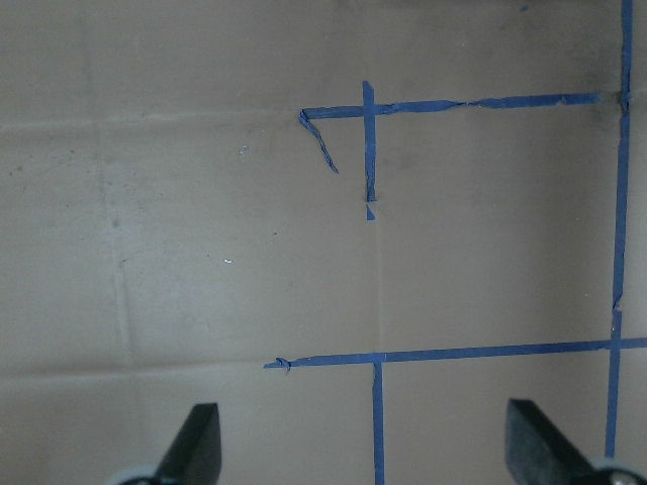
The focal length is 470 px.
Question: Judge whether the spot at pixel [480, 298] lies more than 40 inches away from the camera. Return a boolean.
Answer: false

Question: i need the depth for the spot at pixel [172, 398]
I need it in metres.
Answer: approximately 0.477 metres

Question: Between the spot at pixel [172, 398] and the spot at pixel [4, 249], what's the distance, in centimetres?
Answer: approximately 21.8 centimetres

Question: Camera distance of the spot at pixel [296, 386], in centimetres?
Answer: approximately 47.6 centimetres

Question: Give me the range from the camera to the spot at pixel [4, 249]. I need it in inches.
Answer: approximately 17.7 inches

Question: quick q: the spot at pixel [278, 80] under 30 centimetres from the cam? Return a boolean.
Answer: false

